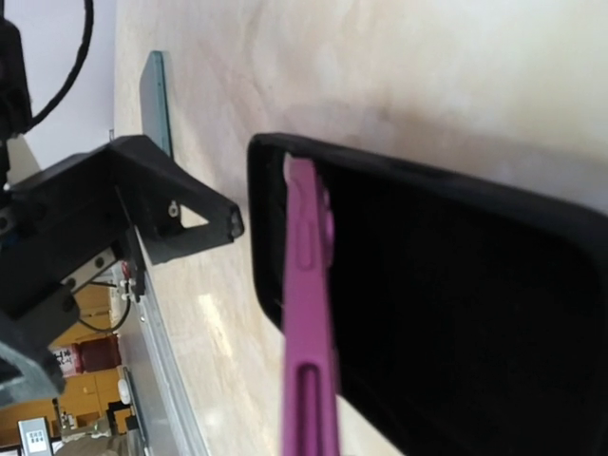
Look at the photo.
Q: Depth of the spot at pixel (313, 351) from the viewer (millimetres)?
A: 71 millimetres
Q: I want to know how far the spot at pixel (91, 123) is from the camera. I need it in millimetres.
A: 745 millimetres
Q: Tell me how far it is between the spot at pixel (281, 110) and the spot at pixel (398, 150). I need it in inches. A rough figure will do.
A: 3 inches
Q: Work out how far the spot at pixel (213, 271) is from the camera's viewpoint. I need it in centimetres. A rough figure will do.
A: 30 centimetres
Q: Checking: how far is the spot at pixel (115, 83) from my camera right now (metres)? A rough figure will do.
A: 0.66 metres
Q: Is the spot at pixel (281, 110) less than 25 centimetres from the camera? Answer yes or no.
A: Yes
